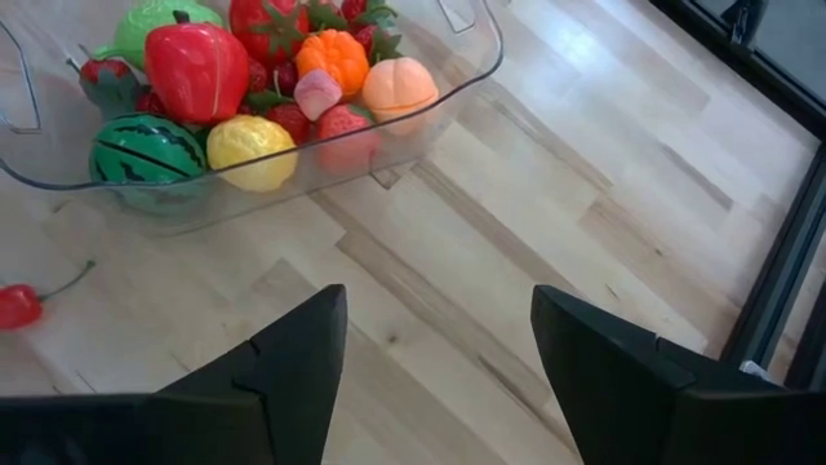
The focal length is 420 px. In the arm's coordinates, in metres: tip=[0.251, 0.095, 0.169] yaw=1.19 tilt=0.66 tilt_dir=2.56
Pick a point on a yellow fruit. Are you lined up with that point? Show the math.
Yellow fruit: pixel (248, 137)
Going straight down, the gripper lands at: (385, 336)
Offset right in the picture ≈ -0.091 m
Offset up in the picture ≈ 0.113 m
Picture right, in the arm's axes = (cos(yaw), sin(yaw)) = (cos(1.19), sin(1.19)) = (0.372, 0.928)
Picture up, in the arm's axes = (-sin(yaw), cos(yaw)) = (-0.928, 0.372)
Move = offset right * picture right + offset up * picture up = -0.091 * (0.372, 0.928) + 0.113 * (-0.928, 0.372) = (-0.139, -0.042) m
New position = tip + move = (0.251, 0.095) + (-0.139, -0.042) = (0.112, 0.053) m
Length of the move = sqrt((-0.139)^2 + (-0.042)^2) = 0.145 m
Lined up (within 0.02 m)? 0.145 >= 0.02, so no
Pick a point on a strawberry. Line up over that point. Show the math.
Strawberry: pixel (285, 115)
Going straight down, the gripper lands at: (385, 336)
Offset right in the picture ≈ -0.074 m
Offset up in the picture ≈ 0.143 m
Picture right, in the arm's axes = (cos(yaw), sin(yaw)) = (cos(1.19), sin(1.19)) = (0.372, 0.928)
Picture up, in the arm's axes = (-sin(yaw), cos(yaw)) = (-0.928, 0.372)
Move = offset right * picture right + offset up * picture up = -0.074 * (0.372, 0.928) + 0.143 * (-0.928, 0.372) = (-0.160, -0.015) m
New position = tip + move = (0.251, 0.095) + (-0.160, -0.015) = (0.091, 0.080) m
Length of the move = sqrt((-0.160)^2 + (-0.015)^2) = 0.161 m
Lined up to begin with (within 0.02 m)? 0.161 >= 0.02, so no
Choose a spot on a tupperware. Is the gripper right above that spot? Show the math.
Tupperware: pixel (32, 150)
Going straight down, the gripper lands at: (385, 336)
Offset right in the picture ≈ -0.237 m
Offset up in the picture ≈ 0.115 m
Picture right, in the arm's axes = (cos(yaw), sin(yaw)) = (cos(1.19), sin(1.19)) = (0.372, 0.928)
Picture up, in the arm's axes = (-sin(yaw), cos(yaw)) = (-0.928, 0.372)
Move = offset right * picture right + offset up * picture up = -0.237 * (0.372, 0.928) + 0.115 * (-0.928, 0.372) = (-0.195, -0.177) m
New position = tip + move = (0.251, 0.095) + (-0.195, -0.177) = (0.056, -0.082) m
Length of the move = sqrt((-0.195)^2 + (-0.177)^2) = 0.263 m
Lined up (within 0.02 m)? 0.263 >= 0.02, so no
